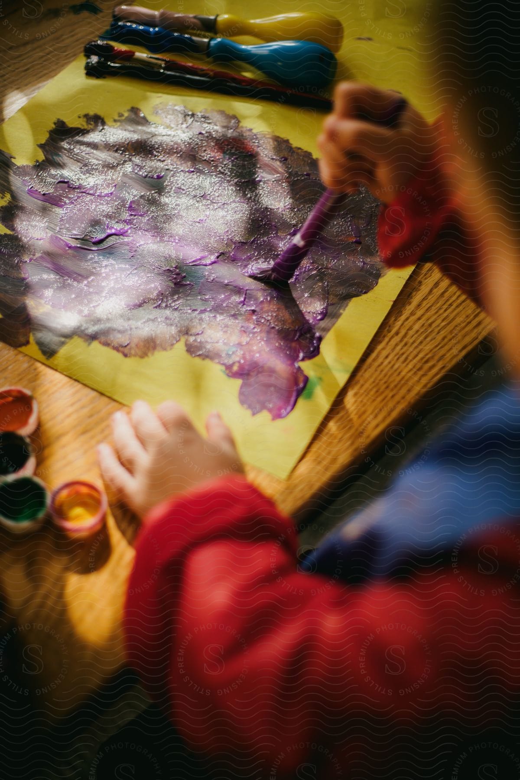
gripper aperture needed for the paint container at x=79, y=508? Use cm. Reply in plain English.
The paint container at x=79, y=508 is approximately 2.9cm in width.
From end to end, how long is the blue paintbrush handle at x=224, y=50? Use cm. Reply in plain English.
End to end, the blue paintbrush handle at x=224, y=50 spans about 17.6cm.
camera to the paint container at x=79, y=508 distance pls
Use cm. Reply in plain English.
The estimated depth of the paint container at x=79, y=508 from the camera is 27.1cm.
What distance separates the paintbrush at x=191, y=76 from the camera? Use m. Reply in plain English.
From the lens, the paintbrush at x=191, y=76 is about 0.425m away.
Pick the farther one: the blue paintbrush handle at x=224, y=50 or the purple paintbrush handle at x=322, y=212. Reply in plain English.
Depth comparison of the blue paintbrush handle at x=224, y=50 and the purple paintbrush handle at x=322, y=212: the farther is the blue paintbrush handle.
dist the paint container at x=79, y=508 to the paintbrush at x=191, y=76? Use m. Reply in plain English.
The Euclidean distance from the paint container at x=79, y=508 to the paintbrush at x=191, y=76 measures 0.339m.
